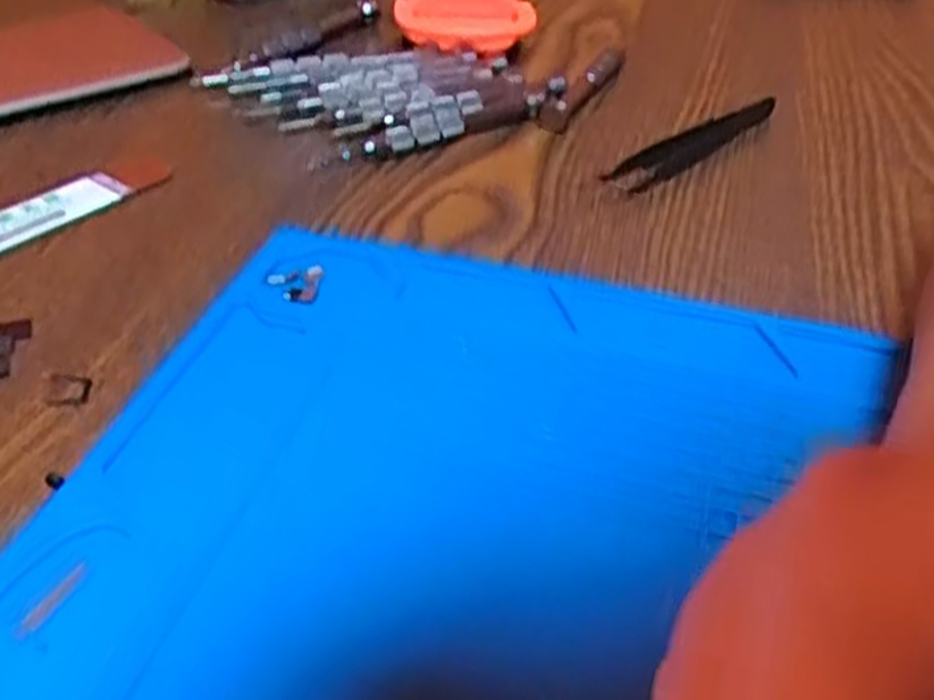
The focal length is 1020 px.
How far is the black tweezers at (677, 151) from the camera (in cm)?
40.4
